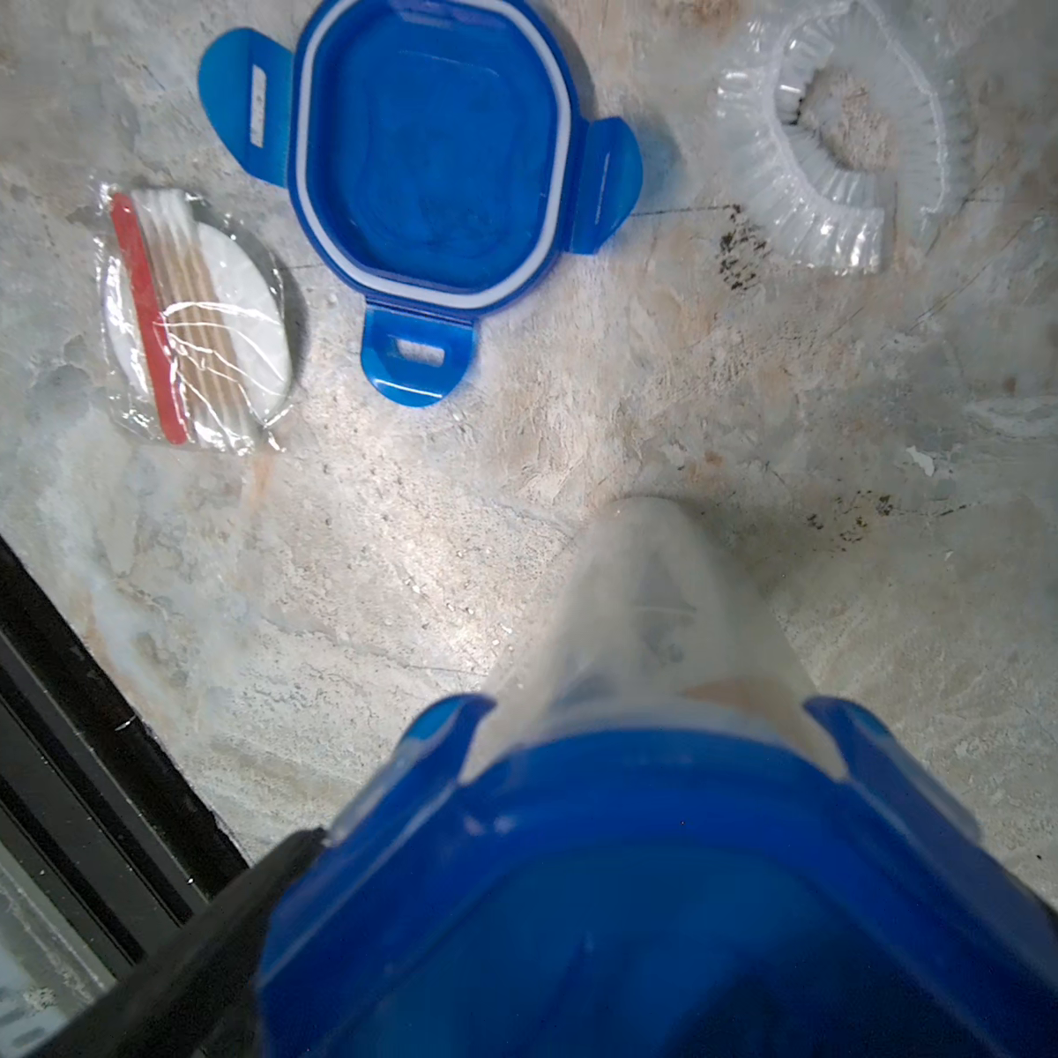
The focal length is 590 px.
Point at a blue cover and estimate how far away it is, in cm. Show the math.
Pixel: (432, 148)
Endpoints: (306, 232), (568, 70)
Size in pixels = sqrt((568 - 306)^2 + (232 - 70)^2) = 308 px
Actual size ≈ 8.8 cm
Distance from the camera = focal length * actual size / size in pixels = 590 * 8.8 / 308 = 16.9 cm
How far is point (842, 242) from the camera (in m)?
0.172
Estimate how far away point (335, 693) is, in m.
0.220
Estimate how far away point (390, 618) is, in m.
0.212
